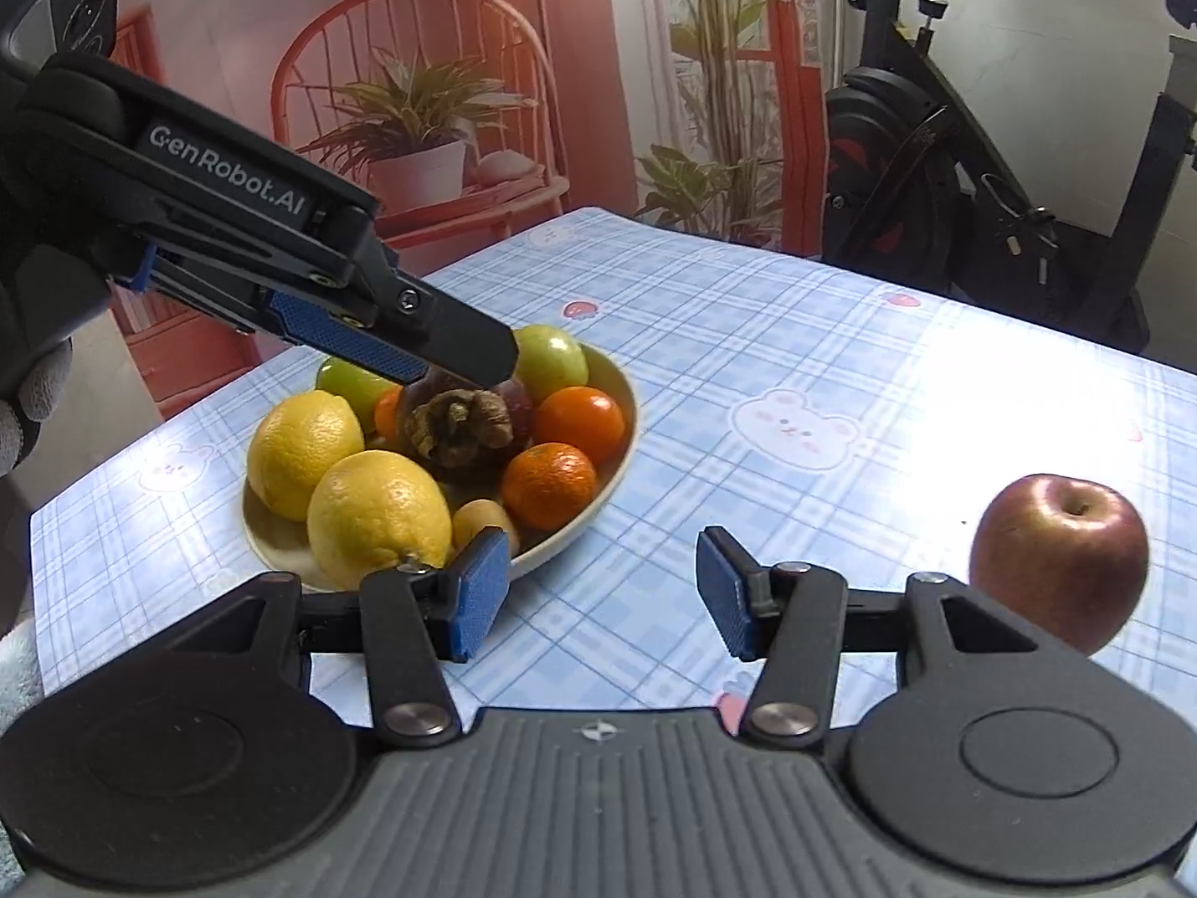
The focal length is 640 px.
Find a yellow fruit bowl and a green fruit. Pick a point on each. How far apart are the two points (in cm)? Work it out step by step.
Yellow fruit bowl: pixel (279, 541), depth ≈ 27.0 cm
Green fruit: pixel (550, 364), depth ≈ 31.2 cm
Difference in the image plane ≈ 15.2 cm
Depth difference = 31.2 - 27.0 = 4.2 cm
Distance = √(difference in the image plane² + depth difference²) = √(15.2² + 4.2²) = 15.8 cm
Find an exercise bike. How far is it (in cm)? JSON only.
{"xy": [927, 205], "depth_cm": 102.8}
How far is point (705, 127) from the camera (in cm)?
102.7
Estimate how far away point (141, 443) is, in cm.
40.7
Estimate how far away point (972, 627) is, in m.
0.074
